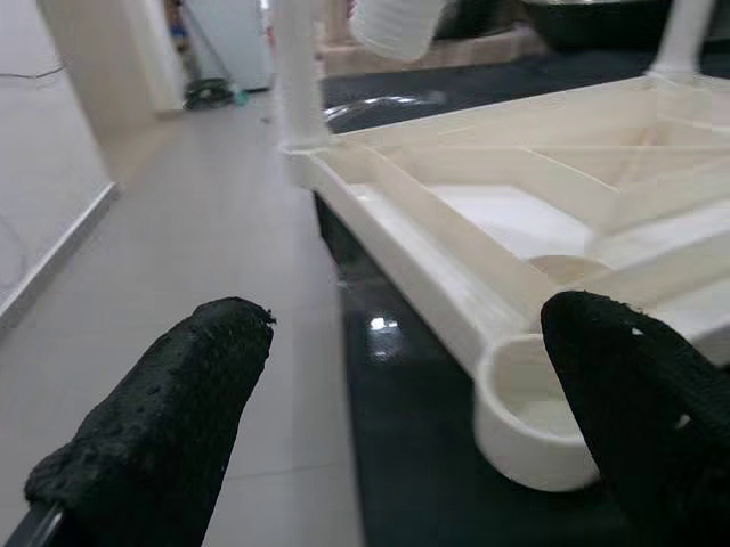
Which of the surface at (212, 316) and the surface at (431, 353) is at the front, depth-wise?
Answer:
the surface at (212, 316)
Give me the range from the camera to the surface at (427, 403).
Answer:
199 millimetres
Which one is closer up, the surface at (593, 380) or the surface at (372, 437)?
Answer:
the surface at (593, 380)
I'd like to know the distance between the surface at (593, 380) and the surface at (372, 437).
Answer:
123 millimetres
